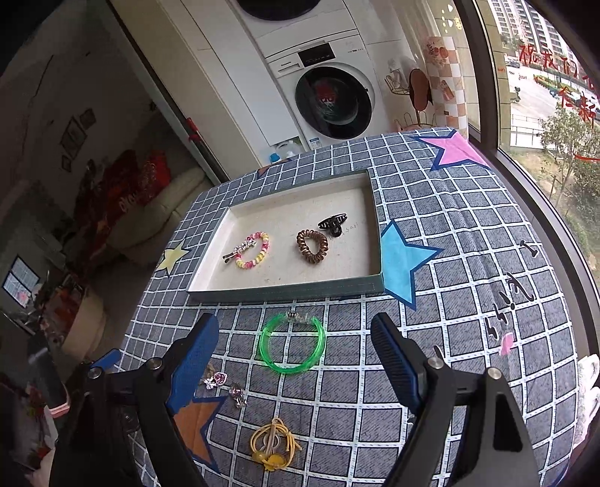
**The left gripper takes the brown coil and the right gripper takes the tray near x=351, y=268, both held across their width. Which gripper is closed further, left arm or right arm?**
left arm

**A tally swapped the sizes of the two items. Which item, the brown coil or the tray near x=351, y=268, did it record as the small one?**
the tray

